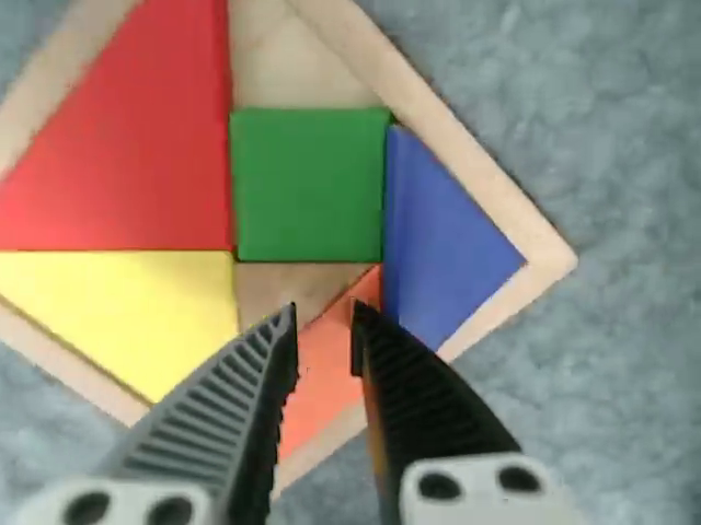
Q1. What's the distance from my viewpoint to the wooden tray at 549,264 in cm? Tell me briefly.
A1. Approximately 12.0 cm.

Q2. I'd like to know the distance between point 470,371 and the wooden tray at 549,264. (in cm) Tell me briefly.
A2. It's about 4.0 cm.

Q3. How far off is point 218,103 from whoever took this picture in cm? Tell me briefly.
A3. Close to 10.6 cm.

